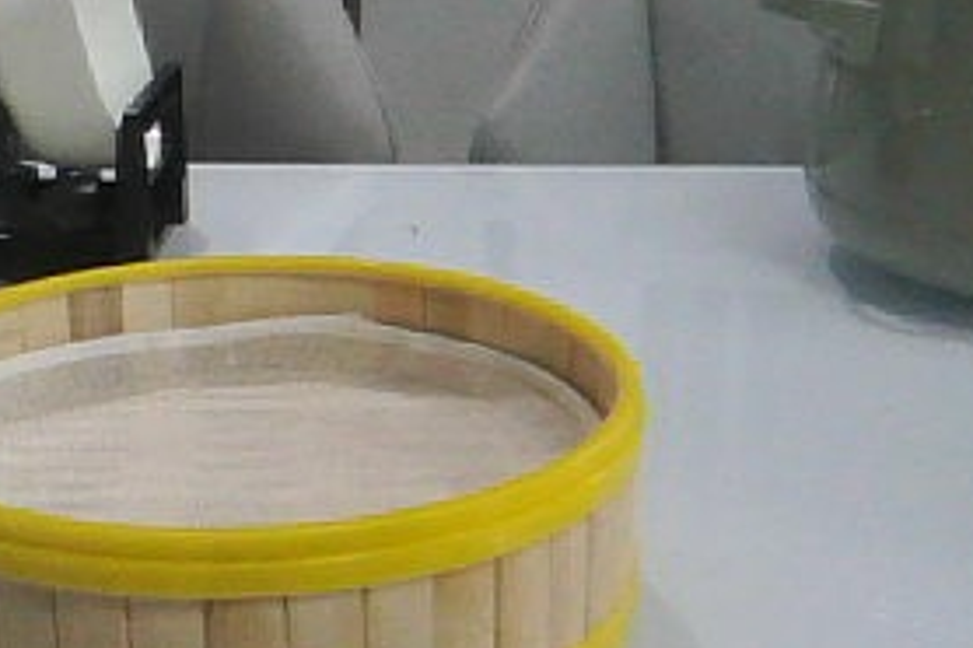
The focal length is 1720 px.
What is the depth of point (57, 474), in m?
0.506
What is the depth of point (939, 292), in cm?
70.8
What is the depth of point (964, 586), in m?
0.505
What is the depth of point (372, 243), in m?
0.850
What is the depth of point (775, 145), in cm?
108.7
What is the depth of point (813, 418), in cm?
62.6
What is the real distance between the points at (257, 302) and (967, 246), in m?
0.297
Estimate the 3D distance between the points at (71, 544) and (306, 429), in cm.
16.7
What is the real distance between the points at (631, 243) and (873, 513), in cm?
31.2
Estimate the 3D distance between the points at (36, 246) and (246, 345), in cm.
21.2
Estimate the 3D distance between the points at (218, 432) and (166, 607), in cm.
16.1
